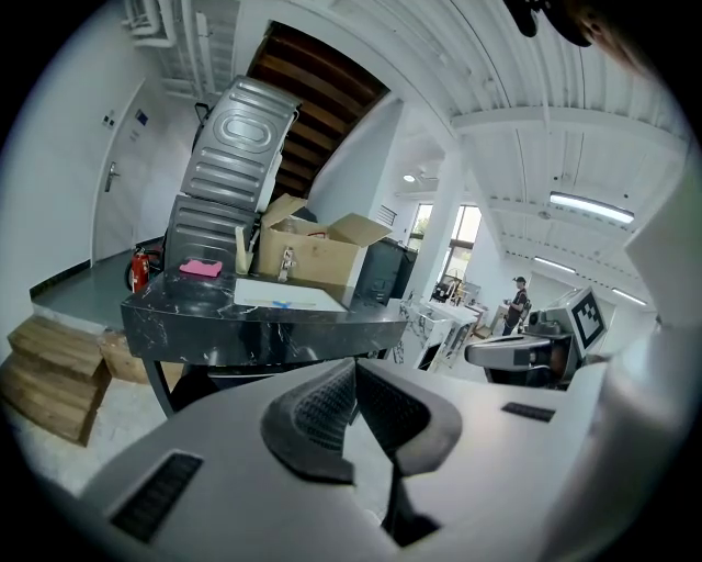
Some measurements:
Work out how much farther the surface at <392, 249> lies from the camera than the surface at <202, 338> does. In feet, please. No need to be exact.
4
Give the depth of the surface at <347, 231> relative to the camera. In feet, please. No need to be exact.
4
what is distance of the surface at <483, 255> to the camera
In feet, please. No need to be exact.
17
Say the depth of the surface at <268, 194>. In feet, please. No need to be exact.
3
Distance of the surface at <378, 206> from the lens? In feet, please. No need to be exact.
4
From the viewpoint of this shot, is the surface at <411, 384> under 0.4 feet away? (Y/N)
Y
